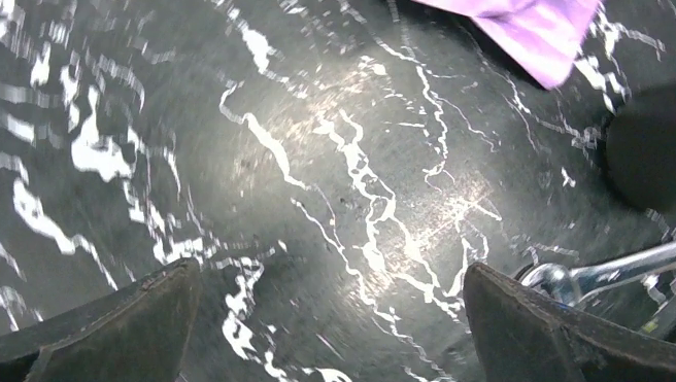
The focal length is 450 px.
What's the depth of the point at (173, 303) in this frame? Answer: The point at (173, 303) sits about 123mm away.
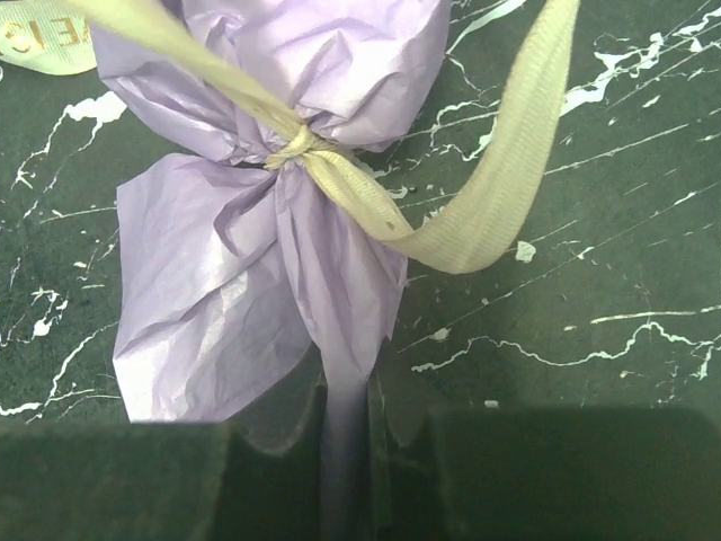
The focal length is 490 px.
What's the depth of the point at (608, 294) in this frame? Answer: The point at (608, 294) sits about 145mm away.
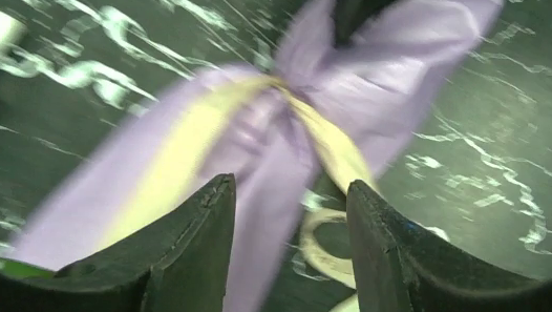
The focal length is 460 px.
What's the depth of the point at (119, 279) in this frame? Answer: The point at (119, 279) sits about 69mm away.
